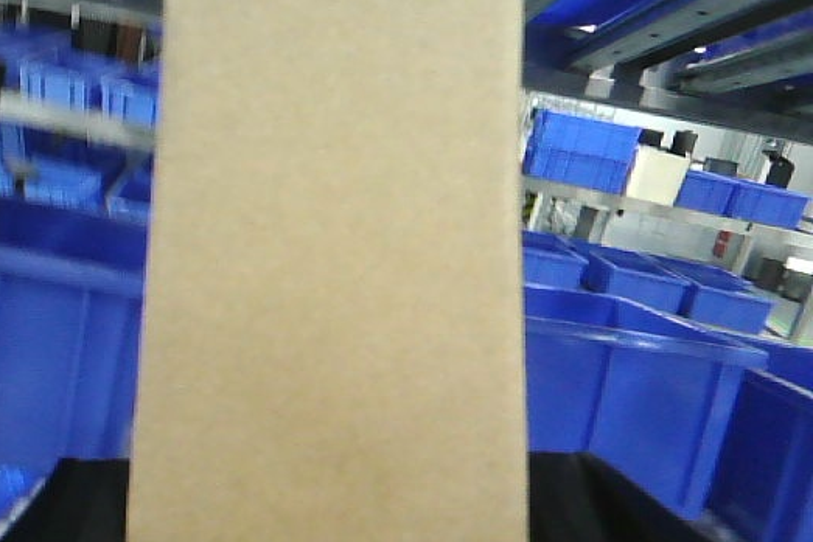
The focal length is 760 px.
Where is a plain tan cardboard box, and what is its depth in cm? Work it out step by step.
Pixel: (327, 519)
Edges: (146, 321), (519, 321)
Size in the image = 519 − 146 = 373 px
True size ≈ 4.4 cm
Depth = focal length × true size / size in the image = 760 × 4.4 / 373 = 9.0 cm
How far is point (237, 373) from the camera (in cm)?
9.0
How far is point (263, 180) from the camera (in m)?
0.092
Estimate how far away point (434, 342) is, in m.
0.090
